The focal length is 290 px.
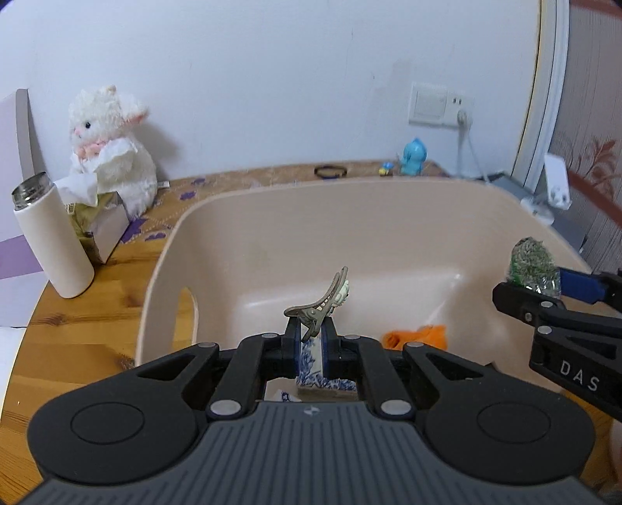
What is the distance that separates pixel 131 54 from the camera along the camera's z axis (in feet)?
1.099

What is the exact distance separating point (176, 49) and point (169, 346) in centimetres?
47.2

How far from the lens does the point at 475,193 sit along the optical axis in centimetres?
24.7

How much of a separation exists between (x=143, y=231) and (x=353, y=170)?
1.261 ft

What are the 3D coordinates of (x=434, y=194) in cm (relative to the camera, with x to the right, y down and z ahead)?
(11.3, -5.3, 24.7)

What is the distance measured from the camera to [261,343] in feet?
0.311

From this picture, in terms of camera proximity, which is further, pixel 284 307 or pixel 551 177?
pixel 551 177

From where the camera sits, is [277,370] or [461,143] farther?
[461,143]

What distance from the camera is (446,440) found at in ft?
0.147

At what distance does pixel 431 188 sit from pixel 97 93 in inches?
18.69

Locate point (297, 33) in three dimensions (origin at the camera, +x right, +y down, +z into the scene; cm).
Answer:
(-2.5, -37.1, 39.0)

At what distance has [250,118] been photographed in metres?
0.476

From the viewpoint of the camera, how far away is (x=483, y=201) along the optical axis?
0.247 metres

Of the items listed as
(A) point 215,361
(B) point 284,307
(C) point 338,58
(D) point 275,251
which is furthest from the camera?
(C) point 338,58

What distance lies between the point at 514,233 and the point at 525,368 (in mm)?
129

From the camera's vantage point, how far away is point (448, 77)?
1.581 feet

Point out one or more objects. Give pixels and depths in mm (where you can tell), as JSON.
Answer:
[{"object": "beige plastic tub", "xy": [388, 217], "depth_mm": 254}, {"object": "white bottle", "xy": [51, 241]}, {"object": "bronze hair clip", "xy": [322, 301]}, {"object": "hair tie", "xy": [331, 171]}, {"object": "blue figurine", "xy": [414, 155], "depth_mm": 501}, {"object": "white plush lamb", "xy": [109, 143], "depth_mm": 333}]

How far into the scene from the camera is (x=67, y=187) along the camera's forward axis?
0.280 m
